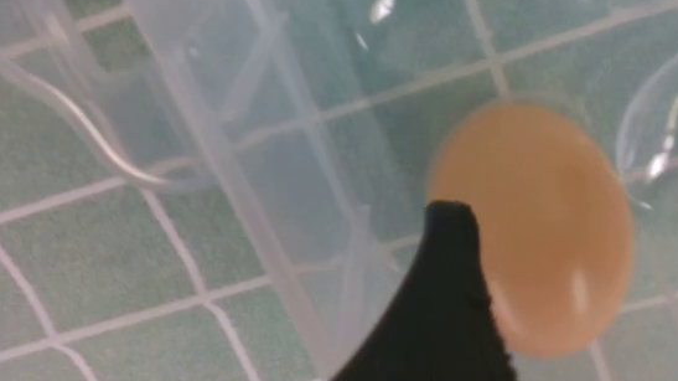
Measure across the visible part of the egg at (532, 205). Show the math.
Real size ≈ 5.2 cm
Edge pixels: (481, 109), (600, 333)
Size in the image = √((600 − 481)² + (333 − 109)²) = 254 px
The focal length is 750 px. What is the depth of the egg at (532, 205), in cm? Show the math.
Distance from the camera = focal length × real size ÷ size in the image = 750 × 5.2 ÷ 254 = 15.4 cm
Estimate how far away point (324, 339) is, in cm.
20.8
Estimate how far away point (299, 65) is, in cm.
17.4
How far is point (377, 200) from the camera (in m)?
0.188
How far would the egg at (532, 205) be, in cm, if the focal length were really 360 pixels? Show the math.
Distance from the camera = focal length × real size ÷ size in the image = 360 × 5.2 ÷ 254 = 7.4 cm
